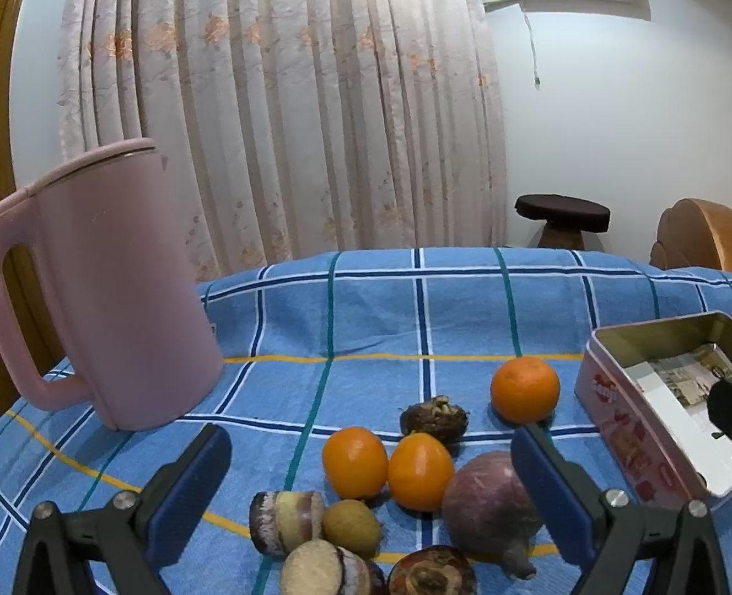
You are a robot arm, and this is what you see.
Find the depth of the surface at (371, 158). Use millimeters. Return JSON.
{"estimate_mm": 1209}
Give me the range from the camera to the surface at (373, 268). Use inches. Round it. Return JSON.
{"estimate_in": 12}
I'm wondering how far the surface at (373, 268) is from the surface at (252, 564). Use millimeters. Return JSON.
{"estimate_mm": 253}
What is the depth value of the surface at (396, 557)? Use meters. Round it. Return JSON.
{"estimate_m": 0.12}
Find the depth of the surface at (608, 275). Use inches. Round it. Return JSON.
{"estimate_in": 10}
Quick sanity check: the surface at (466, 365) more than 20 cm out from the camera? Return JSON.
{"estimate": true}
